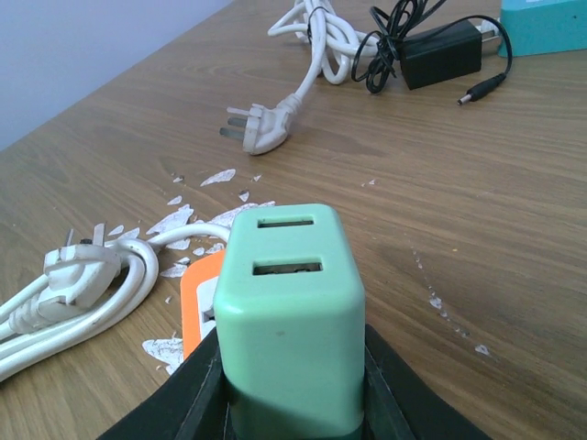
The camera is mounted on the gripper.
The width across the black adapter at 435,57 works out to 36 mm.
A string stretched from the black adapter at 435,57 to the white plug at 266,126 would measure 122 mm.
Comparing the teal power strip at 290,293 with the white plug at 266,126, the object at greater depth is the white plug.
